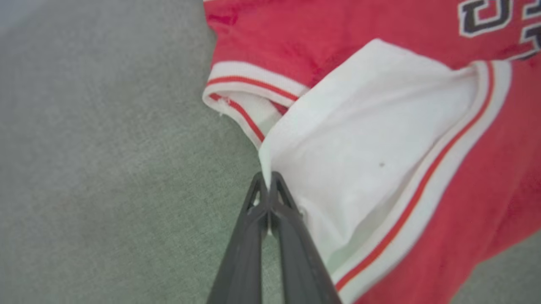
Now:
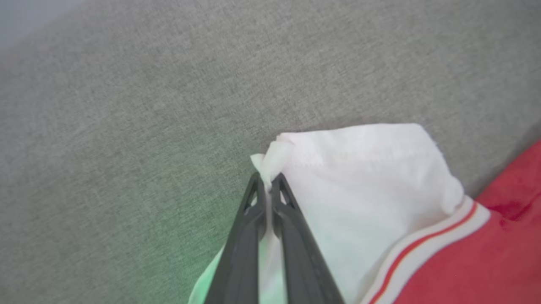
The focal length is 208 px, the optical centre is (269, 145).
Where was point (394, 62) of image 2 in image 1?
out of view
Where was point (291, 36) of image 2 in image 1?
out of view
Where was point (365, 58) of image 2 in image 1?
out of view
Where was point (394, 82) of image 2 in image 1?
out of view
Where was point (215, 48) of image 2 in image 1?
out of view
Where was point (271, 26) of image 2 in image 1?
out of view
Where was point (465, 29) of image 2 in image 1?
out of view
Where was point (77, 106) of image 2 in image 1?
out of view
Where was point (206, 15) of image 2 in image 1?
out of view
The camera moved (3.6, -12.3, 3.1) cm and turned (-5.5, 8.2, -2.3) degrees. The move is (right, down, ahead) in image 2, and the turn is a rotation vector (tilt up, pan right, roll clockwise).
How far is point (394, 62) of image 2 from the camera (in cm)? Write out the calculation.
Same point in image 1: out of view, so can't triangulate
Estimated depth ~ 13.6 cm
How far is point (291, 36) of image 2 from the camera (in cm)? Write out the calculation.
Same point in image 1: out of view, so can't triangulate
Estimated depth ~ 13.3 cm
